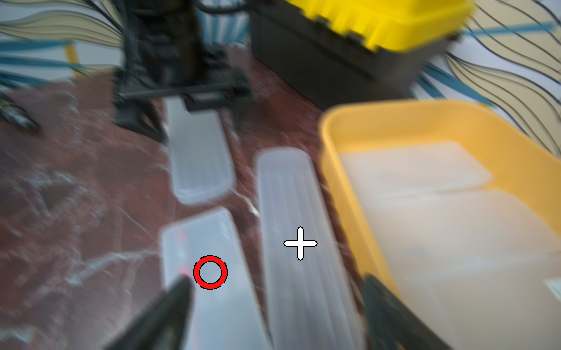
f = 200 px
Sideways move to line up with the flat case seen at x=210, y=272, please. Approximately 0.059 m left.
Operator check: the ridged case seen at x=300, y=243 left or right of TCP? My answer: right.
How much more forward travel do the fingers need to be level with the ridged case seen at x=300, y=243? Around 0.088 m to go.
